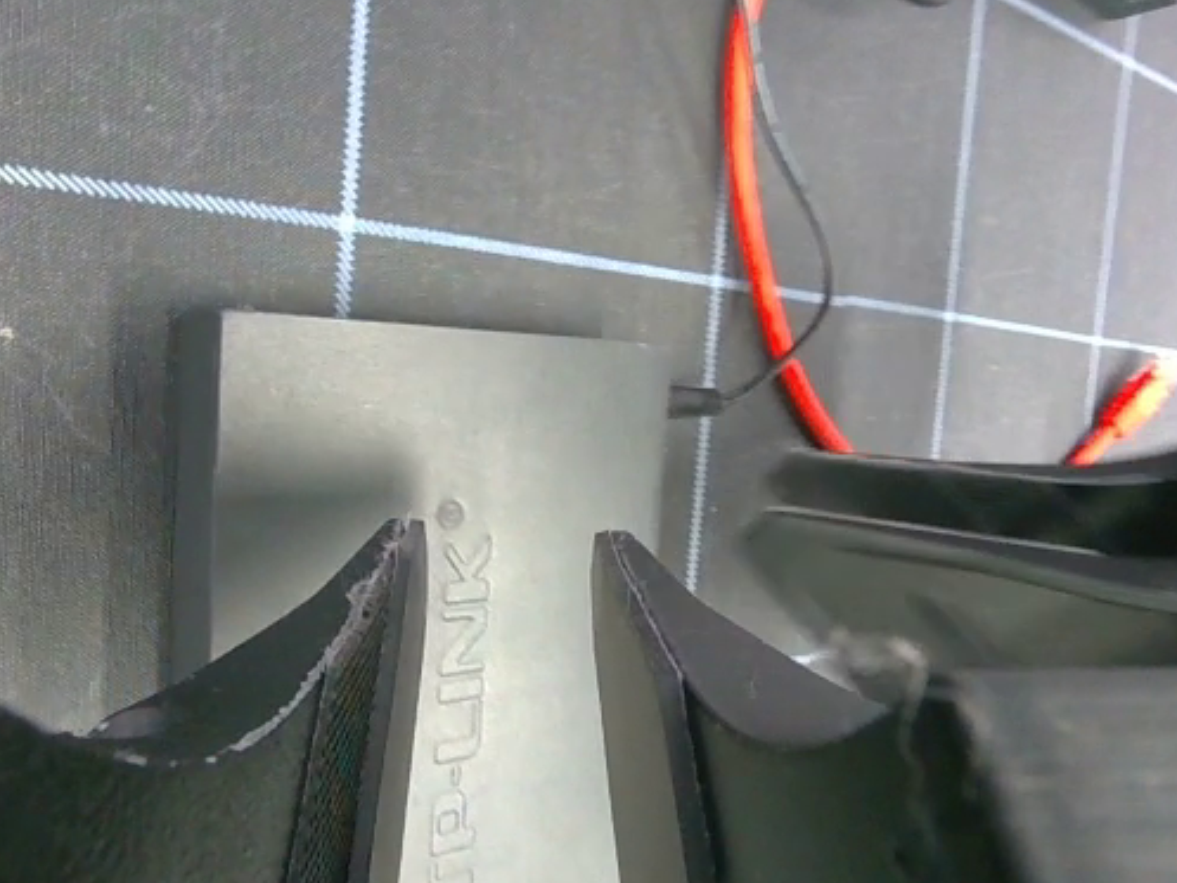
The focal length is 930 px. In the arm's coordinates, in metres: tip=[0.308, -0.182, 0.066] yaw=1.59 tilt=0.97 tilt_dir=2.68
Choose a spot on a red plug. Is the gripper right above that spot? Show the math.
Red plug: at (1145, 394)
Spot straight below the gripper: (414, 529)
Error right in the image ≈ 0.341 m
Error up in the image ≈ 0.025 m
Image right, in the arm's axes = (cos(yaw), sin(yaw)) = (cos(1.59), sin(1.59)) = (-0.019, 1.000)
Image up, in the arm's axes = (-sin(yaw), cos(yaw)) = (-1.000, -0.019)
Move = error right × image right + error up × image up = 0.341 × (-0.019, 1.000) + 0.025 × (-1.000, -0.019) = (-0.031, 0.341) m
Goal = tip + move = (0.308, -0.182) + (-0.031, 0.341) = (0.277, 0.159) m
Distance to move = √((-0.031)² + 0.341²) = 0.342 m
Lined up (within 0.02 m)? 0.342 ≥ 0.02, so no
